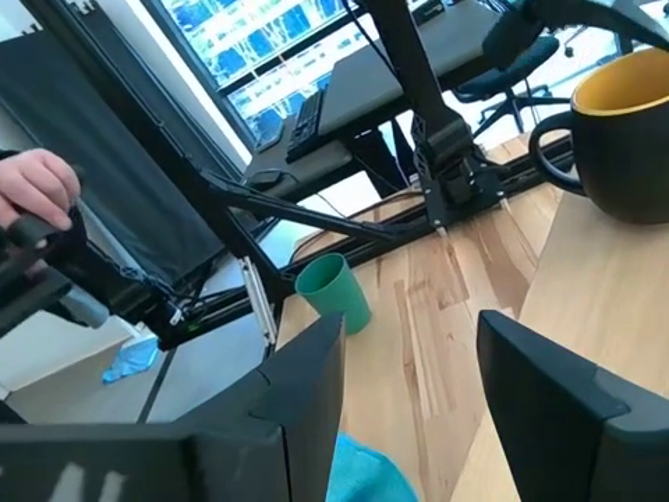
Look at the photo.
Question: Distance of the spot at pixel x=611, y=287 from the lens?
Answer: 31cm

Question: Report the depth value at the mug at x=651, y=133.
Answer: 27cm

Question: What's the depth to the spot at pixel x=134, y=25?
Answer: 336cm

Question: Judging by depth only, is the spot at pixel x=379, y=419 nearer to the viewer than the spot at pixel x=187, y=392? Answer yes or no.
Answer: yes

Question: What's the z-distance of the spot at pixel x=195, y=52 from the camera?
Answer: 364cm

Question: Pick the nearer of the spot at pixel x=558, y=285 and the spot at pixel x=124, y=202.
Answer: the spot at pixel x=558, y=285

